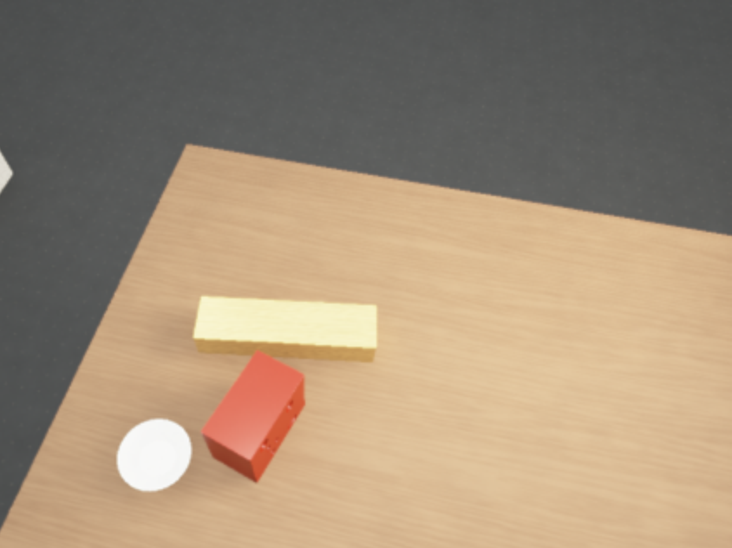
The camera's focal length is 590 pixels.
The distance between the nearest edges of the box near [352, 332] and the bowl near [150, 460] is 10.7cm.
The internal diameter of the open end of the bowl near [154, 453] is 8.1cm.
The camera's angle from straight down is 35 degrees.
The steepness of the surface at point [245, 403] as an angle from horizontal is 0 degrees.
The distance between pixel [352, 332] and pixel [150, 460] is 29.6cm.
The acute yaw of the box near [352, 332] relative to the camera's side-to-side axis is 1 degree.
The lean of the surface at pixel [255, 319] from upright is 90 degrees.
